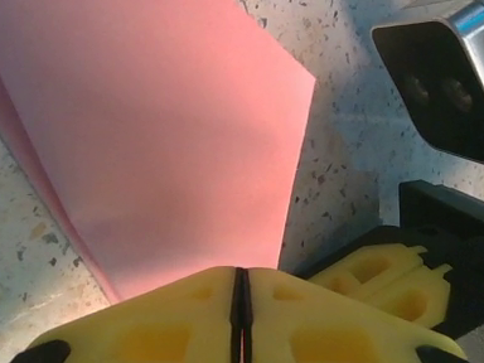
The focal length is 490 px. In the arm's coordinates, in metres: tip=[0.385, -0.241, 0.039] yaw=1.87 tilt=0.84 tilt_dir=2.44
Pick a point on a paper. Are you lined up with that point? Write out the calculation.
Paper: at (132, 88)
Going straight down, the gripper lands at: (166, 255)
Offset right in the picture ≈ -0.009 m
Offset up in the picture ≈ 0.038 m
Picture right, in the arm's axes = (cos(yaw), sin(yaw)) = (cos(1.87), sin(1.87)) = (-0.295, 0.956)
Picture up, in the arm's axes = (-sin(yaw), cos(yaw)) = (-0.956, -0.295)
Move = offset right * picture right + offset up * picture up = -0.009 * (-0.295, 0.956) + 0.038 * (-0.956, -0.295) = (-0.034, -0.020) m
Target = tip + move = (0.385, -0.241) + (-0.034, -0.020) = (0.351, -0.261) m
Length of the move = sqrt((-0.034)^2 + (-0.020)^2) = 0.039 m
Lined up (within 0.02 m)? 0.039 >= 0.02, so no
